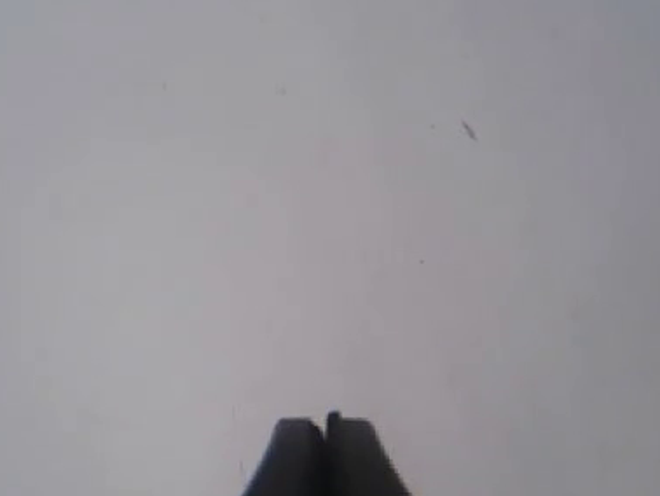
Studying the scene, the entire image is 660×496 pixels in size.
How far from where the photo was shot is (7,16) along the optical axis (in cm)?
27.1

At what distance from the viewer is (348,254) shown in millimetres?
256

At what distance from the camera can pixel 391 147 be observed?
0.255 meters

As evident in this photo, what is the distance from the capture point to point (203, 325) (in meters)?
0.262

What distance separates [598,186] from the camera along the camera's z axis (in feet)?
0.810

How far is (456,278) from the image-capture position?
252 mm

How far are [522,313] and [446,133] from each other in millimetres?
57

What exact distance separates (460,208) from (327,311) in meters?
0.050

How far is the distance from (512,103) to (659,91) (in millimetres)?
40

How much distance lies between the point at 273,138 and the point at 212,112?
0.021 meters

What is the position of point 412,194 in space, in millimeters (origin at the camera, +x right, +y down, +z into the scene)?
(24, -16, 254)

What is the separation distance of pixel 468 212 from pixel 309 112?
5.6cm

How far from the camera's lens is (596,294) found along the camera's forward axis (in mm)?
247

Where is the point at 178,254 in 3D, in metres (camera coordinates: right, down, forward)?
(-0.046, 0.002, 0.263)

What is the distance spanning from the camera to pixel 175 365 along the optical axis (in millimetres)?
263

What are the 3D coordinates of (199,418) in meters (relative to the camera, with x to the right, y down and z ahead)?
(-0.040, 0.052, 0.262)

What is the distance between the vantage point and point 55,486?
268 millimetres

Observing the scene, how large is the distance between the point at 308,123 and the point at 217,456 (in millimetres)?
105
